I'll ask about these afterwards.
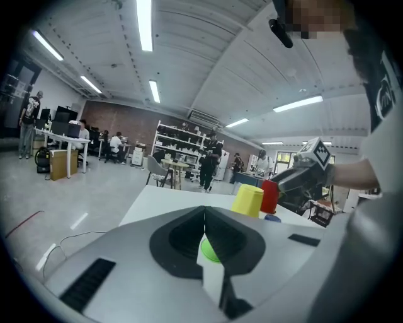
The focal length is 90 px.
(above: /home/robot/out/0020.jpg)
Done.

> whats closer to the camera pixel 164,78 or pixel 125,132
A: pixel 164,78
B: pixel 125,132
A: pixel 164,78
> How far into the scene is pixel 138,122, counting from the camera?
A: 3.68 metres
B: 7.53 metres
A: 3.68 metres
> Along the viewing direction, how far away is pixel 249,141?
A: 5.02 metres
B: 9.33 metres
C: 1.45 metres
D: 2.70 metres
A: 5.02 metres
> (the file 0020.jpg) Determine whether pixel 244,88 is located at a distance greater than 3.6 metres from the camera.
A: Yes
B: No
B: No
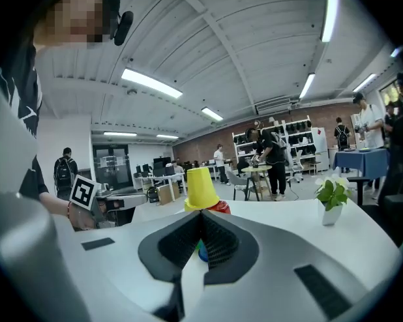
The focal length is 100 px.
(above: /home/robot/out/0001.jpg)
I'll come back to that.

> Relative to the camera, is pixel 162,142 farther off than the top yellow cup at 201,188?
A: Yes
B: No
A: Yes
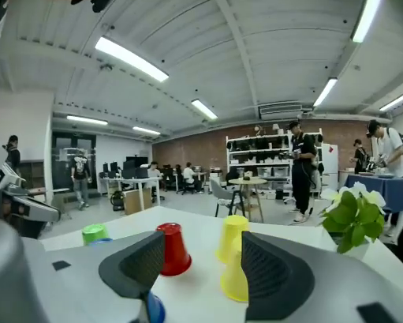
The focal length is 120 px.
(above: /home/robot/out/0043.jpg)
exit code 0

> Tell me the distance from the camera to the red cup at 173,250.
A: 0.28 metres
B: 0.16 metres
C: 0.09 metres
B: 0.16 metres
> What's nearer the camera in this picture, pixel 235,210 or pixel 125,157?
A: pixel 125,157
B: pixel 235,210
B: pixel 235,210
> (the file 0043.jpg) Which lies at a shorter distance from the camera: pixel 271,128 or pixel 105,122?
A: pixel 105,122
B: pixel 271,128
A: pixel 105,122
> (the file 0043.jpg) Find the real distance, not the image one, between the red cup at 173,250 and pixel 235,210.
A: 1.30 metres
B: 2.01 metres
B: 2.01 metres
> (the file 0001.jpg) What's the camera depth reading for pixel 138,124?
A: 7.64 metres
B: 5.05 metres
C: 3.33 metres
C: 3.33 metres
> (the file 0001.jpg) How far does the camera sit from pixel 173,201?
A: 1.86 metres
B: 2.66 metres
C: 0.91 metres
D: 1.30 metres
B: 2.66 metres
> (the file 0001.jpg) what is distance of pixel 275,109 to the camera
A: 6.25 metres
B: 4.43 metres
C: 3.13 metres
C: 3.13 metres
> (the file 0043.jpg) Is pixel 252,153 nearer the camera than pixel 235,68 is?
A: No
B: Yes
A: No
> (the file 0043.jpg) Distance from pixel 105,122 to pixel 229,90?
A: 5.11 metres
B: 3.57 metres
B: 3.57 metres
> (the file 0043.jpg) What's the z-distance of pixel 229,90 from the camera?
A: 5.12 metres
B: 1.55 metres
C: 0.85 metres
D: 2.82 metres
D: 2.82 metres
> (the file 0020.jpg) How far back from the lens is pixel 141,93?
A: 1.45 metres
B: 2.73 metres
B: 2.73 metres
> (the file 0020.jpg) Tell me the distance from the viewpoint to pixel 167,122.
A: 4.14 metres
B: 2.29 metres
A: 4.14 metres
